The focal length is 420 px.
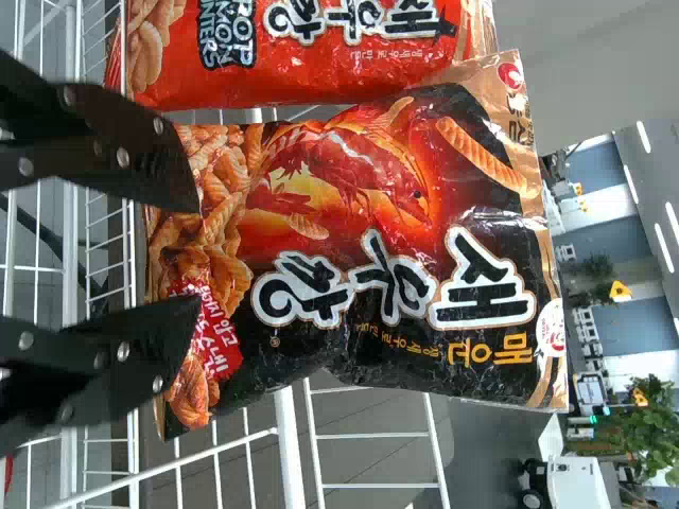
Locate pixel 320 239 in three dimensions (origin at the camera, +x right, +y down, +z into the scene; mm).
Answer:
(-11, -6, 193)

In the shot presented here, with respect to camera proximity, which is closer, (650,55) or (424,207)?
(424,207)

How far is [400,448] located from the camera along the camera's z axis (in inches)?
28.49

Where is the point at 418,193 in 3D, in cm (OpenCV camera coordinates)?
(3.3, -2.6, 18.7)

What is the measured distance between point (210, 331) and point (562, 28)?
139.9 centimetres

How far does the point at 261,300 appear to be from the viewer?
19.2 centimetres

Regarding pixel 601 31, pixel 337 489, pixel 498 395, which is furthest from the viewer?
pixel 601 31

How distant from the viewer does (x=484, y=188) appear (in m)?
0.184

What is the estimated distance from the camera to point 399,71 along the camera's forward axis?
22.3 cm

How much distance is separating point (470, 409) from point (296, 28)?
3.477 metres

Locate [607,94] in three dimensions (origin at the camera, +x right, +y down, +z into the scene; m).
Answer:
(0.942, -0.565, 1.484)

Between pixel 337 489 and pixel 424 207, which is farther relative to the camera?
pixel 337 489

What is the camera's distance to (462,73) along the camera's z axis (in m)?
0.206

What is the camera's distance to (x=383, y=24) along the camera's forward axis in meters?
0.217

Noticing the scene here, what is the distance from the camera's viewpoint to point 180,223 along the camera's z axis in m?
0.204

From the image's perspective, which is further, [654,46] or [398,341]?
[654,46]

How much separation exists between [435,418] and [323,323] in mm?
775

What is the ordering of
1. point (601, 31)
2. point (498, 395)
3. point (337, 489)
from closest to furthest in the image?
point (498, 395), point (337, 489), point (601, 31)

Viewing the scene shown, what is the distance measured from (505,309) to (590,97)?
5.397 feet

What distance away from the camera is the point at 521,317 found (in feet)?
0.576

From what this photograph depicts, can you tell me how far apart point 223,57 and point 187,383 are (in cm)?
16.8

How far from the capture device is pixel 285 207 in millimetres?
196

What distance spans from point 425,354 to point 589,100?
167.6cm
